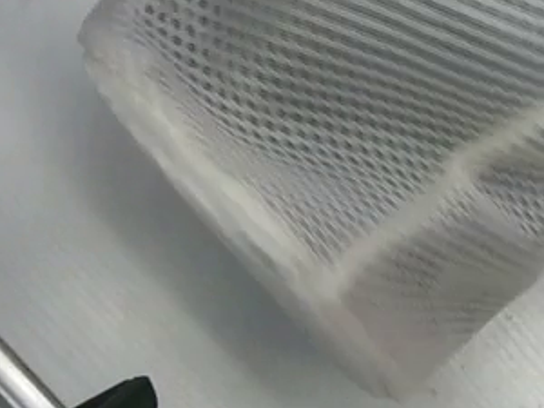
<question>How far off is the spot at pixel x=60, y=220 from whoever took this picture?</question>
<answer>The camera is 339 mm from the spot at pixel x=60, y=220.</answer>
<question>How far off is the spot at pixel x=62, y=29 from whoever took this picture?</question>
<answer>The camera is 356 mm from the spot at pixel x=62, y=29.</answer>
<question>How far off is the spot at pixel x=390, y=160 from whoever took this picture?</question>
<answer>The camera is 213 mm from the spot at pixel x=390, y=160.</answer>
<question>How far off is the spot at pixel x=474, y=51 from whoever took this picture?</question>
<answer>The camera is 200 mm from the spot at pixel x=474, y=51.</answer>
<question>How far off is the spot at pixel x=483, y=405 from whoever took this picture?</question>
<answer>The camera is 310 mm from the spot at pixel x=483, y=405.</answer>
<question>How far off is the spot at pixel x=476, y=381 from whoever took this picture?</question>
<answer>The camera is 312 mm from the spot at pixel x=476, y=381.</answer>
